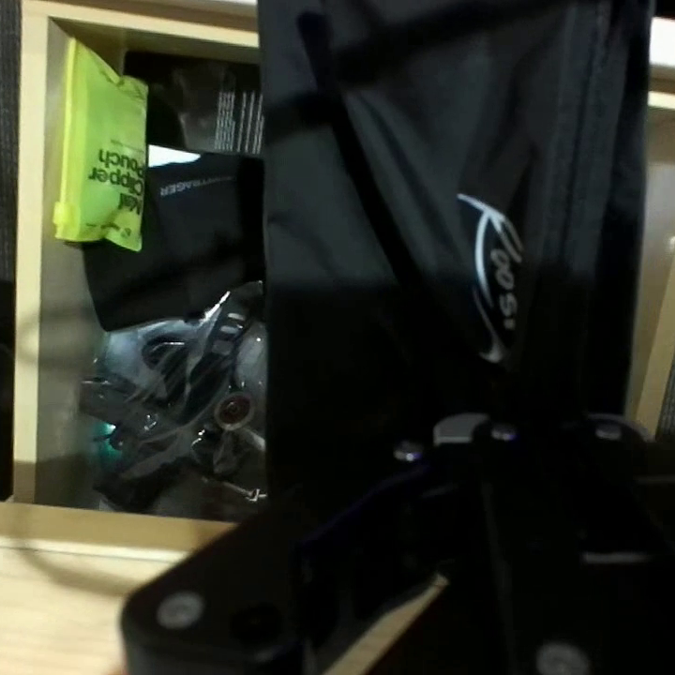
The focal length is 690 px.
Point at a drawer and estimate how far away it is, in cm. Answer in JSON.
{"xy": [26, 374], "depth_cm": 34.9}
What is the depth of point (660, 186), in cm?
35.6
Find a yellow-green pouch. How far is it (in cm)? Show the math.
Position in the image: (106, 155)
Edges: (91, 242), (103, 59)
Span in pixels = sqrt((103 - 91)**2 + (242 - 59)**2) = 183 px
Physical span ~ 9.3 cm
Distance from the camera = focal length * physical span / span in pixels = 690 * 9.3 / 183 = 35.1 cm
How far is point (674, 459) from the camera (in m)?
0.123
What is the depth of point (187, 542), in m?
0.240
